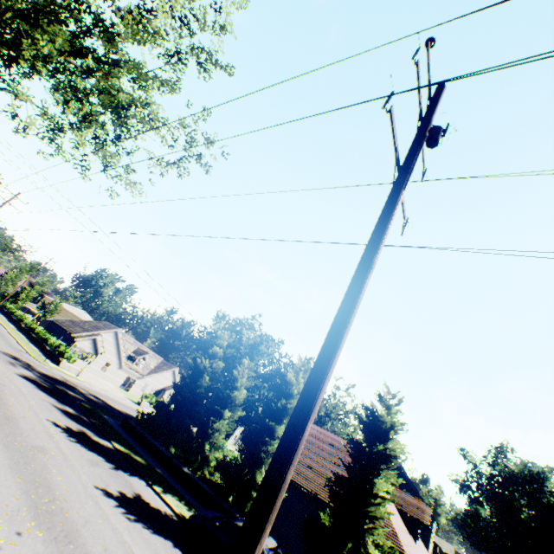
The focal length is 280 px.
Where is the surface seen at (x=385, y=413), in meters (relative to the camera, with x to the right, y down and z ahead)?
(6.61, 8.30, 16.86)

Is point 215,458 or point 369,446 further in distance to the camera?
point 215,458

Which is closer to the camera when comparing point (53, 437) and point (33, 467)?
point (33, 467)

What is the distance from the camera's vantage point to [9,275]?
7719cm

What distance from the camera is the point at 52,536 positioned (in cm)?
745

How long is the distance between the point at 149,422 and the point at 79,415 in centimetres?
484

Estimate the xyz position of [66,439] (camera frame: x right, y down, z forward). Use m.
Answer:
(-10.65, 8.20, 13.99)

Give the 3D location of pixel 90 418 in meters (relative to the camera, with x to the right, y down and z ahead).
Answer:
(-13.13, 9.96, 19.50)

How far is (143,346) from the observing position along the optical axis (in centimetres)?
5528

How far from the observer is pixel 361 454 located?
14.9 metres

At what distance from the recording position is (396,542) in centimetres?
1488

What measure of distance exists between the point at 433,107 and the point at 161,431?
2492cm

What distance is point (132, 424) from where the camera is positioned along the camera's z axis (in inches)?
866

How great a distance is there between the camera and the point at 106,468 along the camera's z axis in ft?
44.0

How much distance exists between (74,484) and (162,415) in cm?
1253

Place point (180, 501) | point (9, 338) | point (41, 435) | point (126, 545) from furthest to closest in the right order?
point (9, 338) > point (180, 501) > point (41, 435) > point (126, 545)

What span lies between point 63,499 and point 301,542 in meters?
13.9

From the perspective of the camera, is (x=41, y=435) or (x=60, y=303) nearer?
(x=41, y=435)

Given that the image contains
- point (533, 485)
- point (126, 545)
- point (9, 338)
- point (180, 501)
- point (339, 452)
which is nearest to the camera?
point (126, 545)

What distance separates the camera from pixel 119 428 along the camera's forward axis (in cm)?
2155

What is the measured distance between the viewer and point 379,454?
14.9 m

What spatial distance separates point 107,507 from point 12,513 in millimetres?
3733

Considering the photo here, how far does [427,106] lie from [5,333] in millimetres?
45888
